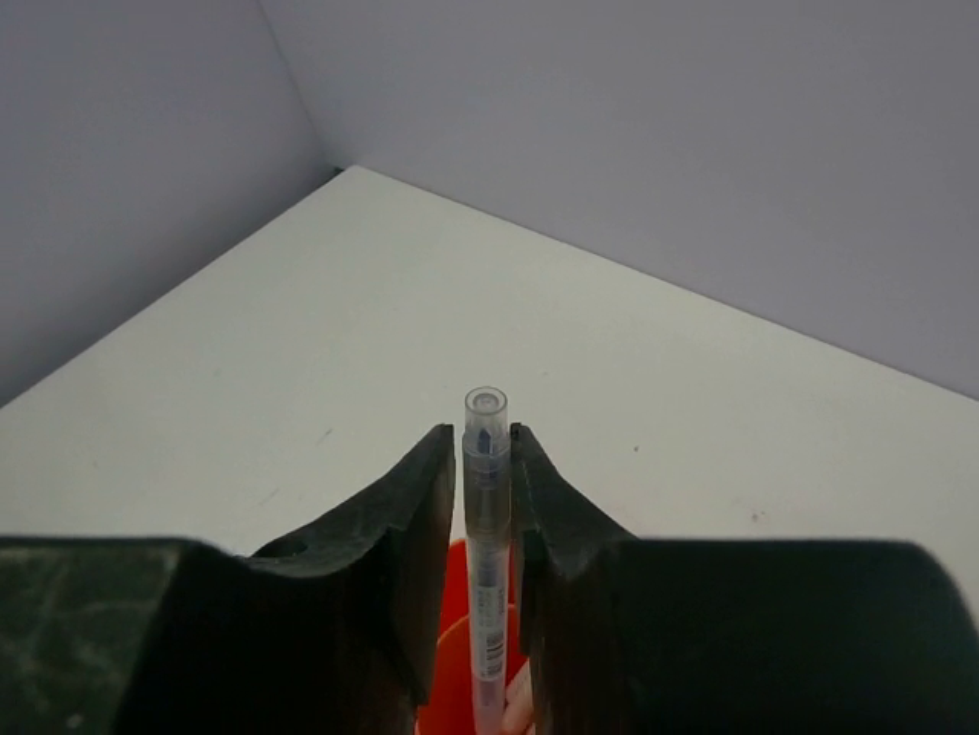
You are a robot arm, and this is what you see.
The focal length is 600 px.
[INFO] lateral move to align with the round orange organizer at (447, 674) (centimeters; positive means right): -1.4
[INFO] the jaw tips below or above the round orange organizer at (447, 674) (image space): above
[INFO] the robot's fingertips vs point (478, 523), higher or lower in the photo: higher
